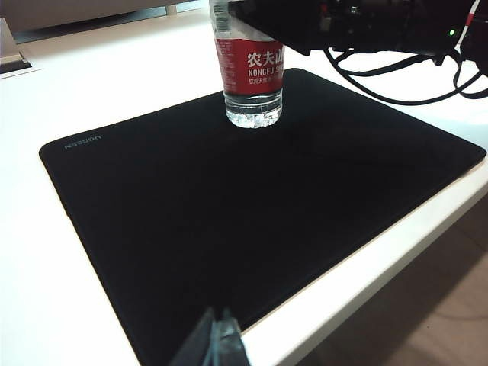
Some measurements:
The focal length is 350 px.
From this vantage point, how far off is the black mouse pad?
Around 27.5 cm
